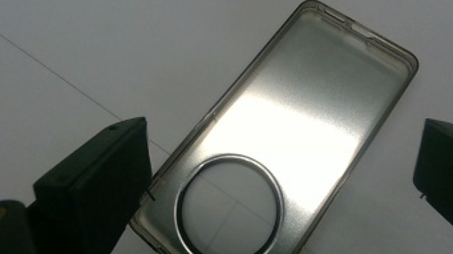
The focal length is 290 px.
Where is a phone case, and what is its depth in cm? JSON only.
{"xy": [286, 142], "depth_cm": 16.2}
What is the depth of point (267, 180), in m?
0.157
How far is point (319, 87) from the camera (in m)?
0.171
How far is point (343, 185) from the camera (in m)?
0.154
